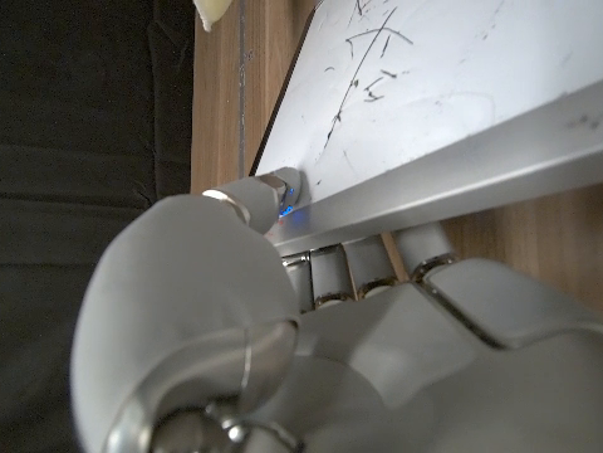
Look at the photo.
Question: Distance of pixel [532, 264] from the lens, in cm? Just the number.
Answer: 16.3

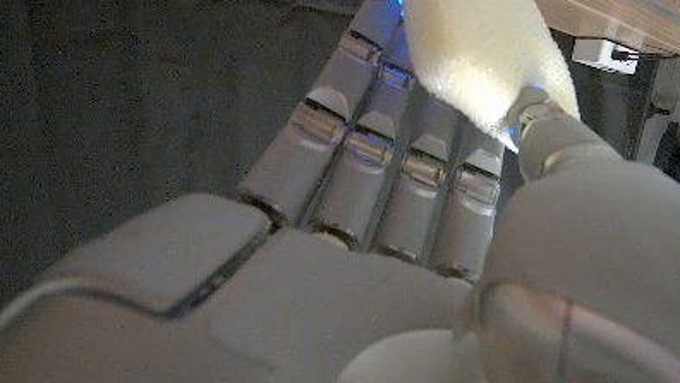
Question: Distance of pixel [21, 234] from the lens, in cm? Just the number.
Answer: 55.2

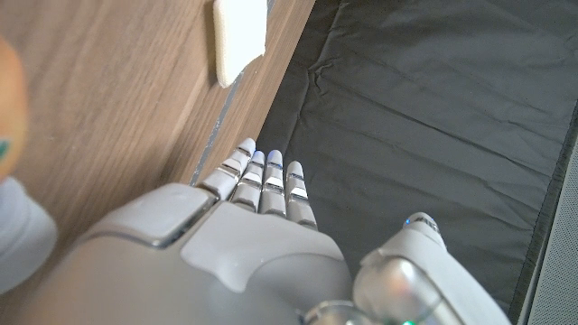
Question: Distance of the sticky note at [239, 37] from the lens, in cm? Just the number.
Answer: 20.6

